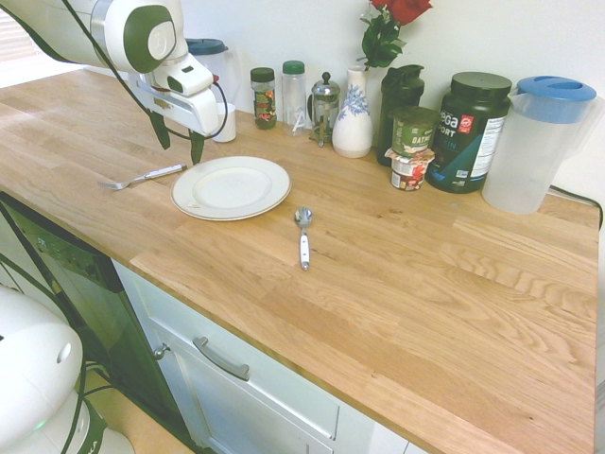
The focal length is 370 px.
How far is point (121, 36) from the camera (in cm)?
49.0
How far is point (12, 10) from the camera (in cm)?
45.1
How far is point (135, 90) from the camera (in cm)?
71.3
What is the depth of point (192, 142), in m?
0.73
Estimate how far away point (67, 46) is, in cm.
51.1
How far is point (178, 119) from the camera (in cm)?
69.5
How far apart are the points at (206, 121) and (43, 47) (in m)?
0.24
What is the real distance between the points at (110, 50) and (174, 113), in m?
0.19
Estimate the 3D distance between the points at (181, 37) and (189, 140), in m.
0.18
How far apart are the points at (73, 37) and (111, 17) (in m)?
0.06
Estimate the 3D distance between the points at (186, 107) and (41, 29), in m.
0.23
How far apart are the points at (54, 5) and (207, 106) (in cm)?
24.1
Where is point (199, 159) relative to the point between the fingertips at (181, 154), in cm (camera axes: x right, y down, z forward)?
4.4, 1.4, -2.0
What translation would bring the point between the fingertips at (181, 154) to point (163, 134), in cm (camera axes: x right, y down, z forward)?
-3.4, -3.8, -1.7
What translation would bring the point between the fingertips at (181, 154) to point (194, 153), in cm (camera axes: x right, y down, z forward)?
4.0, 0.7, -4.6
